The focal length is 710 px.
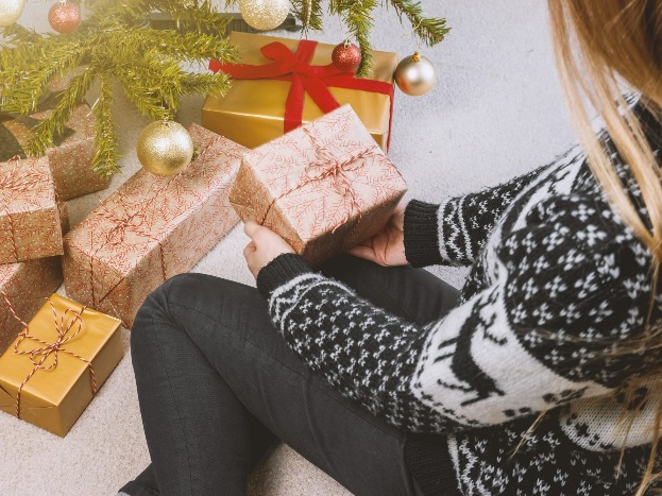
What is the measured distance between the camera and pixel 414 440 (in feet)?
2.50

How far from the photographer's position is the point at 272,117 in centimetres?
134

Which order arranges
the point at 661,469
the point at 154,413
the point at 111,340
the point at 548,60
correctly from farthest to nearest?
the point at 548,60
the point at 111,340
the point at 154,413
the point at 661,469

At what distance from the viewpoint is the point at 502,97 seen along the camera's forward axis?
170 cm

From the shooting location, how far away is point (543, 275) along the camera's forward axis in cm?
54

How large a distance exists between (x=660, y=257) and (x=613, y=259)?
0.03m

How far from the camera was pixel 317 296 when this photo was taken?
782mm

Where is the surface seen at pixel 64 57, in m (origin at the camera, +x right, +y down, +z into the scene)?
(-0.41, -0.29, 1.07)

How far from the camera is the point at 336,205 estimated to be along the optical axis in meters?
0.97

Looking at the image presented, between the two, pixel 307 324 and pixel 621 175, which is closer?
pixel 621 175

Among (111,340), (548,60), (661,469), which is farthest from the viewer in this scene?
(548,60)

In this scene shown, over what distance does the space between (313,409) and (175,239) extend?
0.48 m

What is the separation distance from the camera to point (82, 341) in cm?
109

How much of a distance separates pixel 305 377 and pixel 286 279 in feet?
0.39

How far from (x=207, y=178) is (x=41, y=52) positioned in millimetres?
332

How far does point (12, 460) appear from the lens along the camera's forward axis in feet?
3.54

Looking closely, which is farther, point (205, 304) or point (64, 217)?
point (64, 217)

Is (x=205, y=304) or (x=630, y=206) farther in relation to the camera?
(x=205, y=304)

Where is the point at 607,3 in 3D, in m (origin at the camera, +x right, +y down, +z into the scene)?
(0.20, -0.18, 0.52)

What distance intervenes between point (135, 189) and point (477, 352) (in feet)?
2.58

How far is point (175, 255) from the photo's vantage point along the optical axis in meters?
1.22

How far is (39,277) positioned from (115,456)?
324mm

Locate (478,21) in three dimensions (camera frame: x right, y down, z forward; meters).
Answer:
(0.38, -0.59, 1.84)
